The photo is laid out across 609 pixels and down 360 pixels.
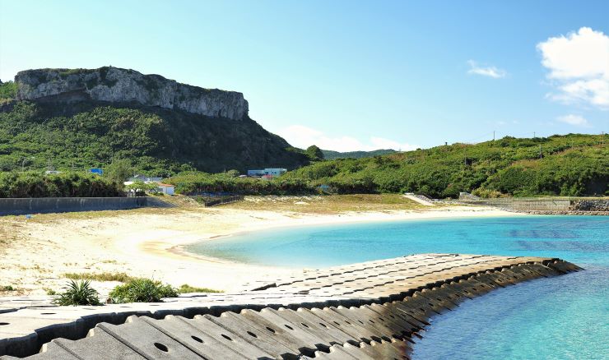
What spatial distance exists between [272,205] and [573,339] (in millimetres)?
59937

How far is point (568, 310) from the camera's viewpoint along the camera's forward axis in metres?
19.5

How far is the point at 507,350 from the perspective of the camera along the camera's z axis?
1459cm

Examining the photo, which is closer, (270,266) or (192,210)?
(270,266)

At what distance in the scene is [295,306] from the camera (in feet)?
39.4

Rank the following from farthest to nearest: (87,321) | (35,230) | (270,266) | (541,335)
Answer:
(35,230) → (270,266) → (541,335) → (87,321)

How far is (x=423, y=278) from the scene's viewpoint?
21062 mm

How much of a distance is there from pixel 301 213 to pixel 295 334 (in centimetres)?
5718

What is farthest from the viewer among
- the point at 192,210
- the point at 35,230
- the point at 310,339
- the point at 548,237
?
the point at 192,210

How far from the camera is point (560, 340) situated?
1569 cm

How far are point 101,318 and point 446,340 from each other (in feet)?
34.2

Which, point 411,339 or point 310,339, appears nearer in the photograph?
point 310,339

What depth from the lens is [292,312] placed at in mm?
11406

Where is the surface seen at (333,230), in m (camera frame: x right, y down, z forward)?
(2.83, 4.91, 53.31)

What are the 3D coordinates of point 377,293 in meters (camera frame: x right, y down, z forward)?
(2.18, 3.41, 16.47)

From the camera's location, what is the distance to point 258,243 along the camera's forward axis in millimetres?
39219

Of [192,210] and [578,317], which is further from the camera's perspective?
[192,210]

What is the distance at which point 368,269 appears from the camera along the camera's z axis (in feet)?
75.4

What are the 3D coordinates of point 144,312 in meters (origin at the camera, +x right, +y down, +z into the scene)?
(-2.34, 1.94, 8.03)

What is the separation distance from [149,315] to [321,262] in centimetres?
2163

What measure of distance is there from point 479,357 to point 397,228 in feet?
145

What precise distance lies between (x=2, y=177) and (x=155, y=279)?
1307 inches

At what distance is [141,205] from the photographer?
5788 cm
